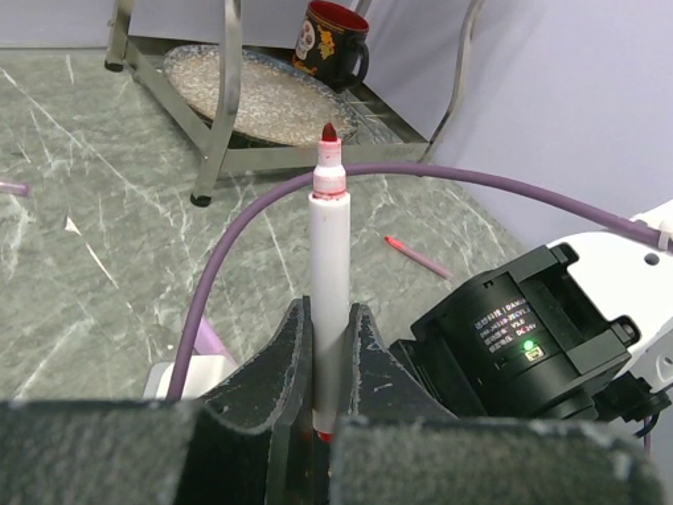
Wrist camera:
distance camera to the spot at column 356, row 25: 81.5 cm.
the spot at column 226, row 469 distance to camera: 4.4 cm.
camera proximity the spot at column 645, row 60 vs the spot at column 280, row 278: The spot at column 280, row 278.
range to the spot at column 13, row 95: 60.2 cm.
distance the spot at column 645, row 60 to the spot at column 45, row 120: 77.1 cm.
